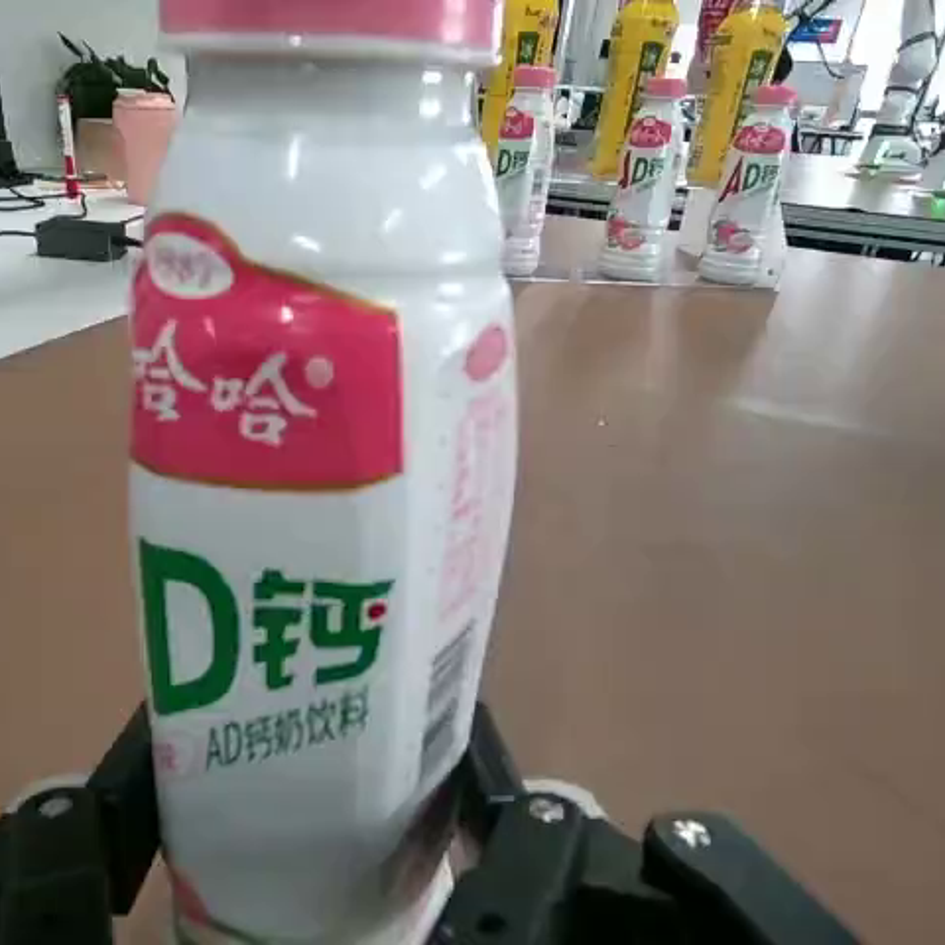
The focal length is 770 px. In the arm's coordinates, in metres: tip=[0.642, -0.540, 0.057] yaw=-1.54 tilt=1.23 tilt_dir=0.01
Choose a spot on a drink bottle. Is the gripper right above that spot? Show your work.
Drink bottle: at (319, 453)
Where the gripper would land: (312, 908)
Error right in the image ≈ 0.001 m
Error up in the image ≈ -0.045 m (as if seen from straight overhead; perspective puts the point's pixel above the landing spot)
Image right, in the arm's axes = (cos(yaw), sin(yaw)) = (cos(-1.54), sin(-1.54)) = (0.031, -1.000)
Image up, in the arm's axes = (-sin(yaw), cos(yaw)) = (1.000, 0.031)
Move = error right × image right + error up × image up = 0.001 × (0.031, -1.000) + (-0.045) × (1.000, 0.031) = (-0.045, -0.002) m
New position = tip + move = (0.642, -0.540) + (-0.045, -0.002) = (0.597, -0.542) m
Length of the move = √((-0.045)² + (-0.002)²) = 0.045 m
Lined up (within 0.02 m)? 0.045 ≥ 0.02, so no
